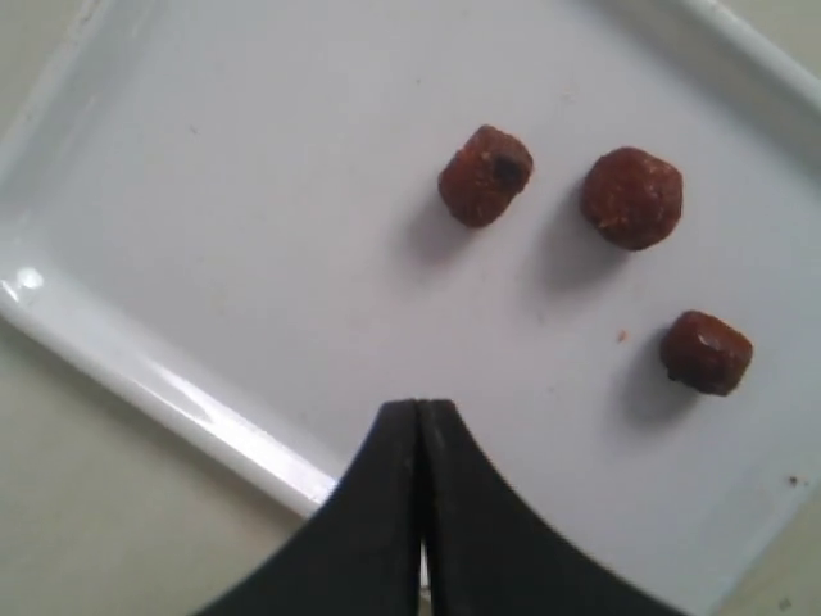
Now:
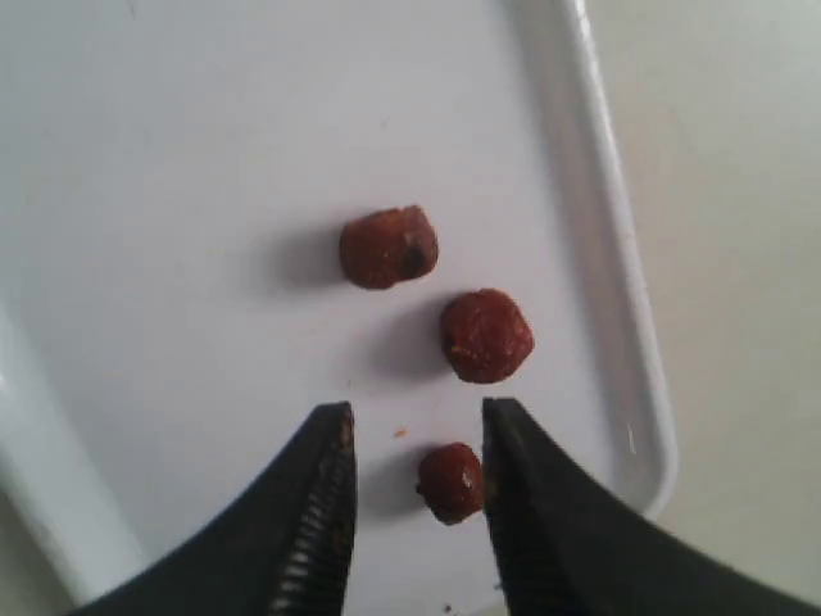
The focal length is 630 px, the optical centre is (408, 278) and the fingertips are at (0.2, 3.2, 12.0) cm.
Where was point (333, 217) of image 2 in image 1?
[427, 180]
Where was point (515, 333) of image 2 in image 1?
[649, 174]
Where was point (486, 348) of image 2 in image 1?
[631, 205]
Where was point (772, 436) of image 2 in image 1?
out of view
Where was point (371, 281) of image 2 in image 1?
[484, 215]
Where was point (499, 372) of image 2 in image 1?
[660, 220]
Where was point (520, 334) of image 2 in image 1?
[655, 172]
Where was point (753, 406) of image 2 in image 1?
out of view
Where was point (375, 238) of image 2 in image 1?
[461, 175]
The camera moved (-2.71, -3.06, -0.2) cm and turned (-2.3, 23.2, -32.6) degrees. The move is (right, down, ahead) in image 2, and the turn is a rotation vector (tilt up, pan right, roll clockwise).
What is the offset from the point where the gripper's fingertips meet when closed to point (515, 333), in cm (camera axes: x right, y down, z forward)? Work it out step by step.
Same point in image 1: (649, 174)
Lens distortion: small
Without the rotation = (649, 174) rotated by (2.3, -23.2, 32.6) degrees = (419, 226)
Parallax in y = 226 - 333 = -107 px
Pixels from centre = 226 - 278 = -52 px
Depth = (focal length * move down - pixels from centre * move ahead) / parallax = (630 * (-3.06) - (-52) * (-0.2)) / (-107) = (-1927.8 - 10.4) / (-107) = -1938.2 / (-107) = 18.1 cm
Right of the camera = (x - centre x) * depth / focal length = (515 - 408) * 18.1 / 630 = 3.1 cm
Down from the camera = (y - centre y) * depth / focal length = (333 - 278) * 18.1 / 630 = 1.6 cm
From the fingertips = (right, down, depth) - fingertips = (3.1, 1.6, 18.1) - (0.2, 3.2, 12.0) = (2.9, -1.6, 6.1) cm
Between the fingers? no
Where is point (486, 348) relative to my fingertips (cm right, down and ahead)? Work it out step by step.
Same point in image 1: (631, 205)
Lens distortion: small
Without the rotation = (631, 205) rotated by (2.3, -23.2, 32.6) degrees = (391, 241)
Parallax in y = 241 - 348 = -107 px
Pixels from centre = 241 - 278 = -37 px
Depth = (focal length * move down - pixels from centre * move ahead) / parallax = (630 * (-3.06) - (-37) * (-0.2)) / (-107) = (-1927.8 - 7.4) / (-107) = -1935.2 / (-107) = 18.1 cm
Right of the camera = (x - centre x) * depth / focal length = (486 - 408) * 18.1 / 630 = 2.2 cm
Down from the camera = (y - centre y) * depth / focal length = (348 - 278) * 18.1 / 630 = 2.0 cm
From the fingertips = (right, down, depth) - fingertips = (2.2, 2.0, 18.1) - (0.2, 3.2, 12.0) = (2.0, -1.2, 6.1) cm
Between the fingers? no
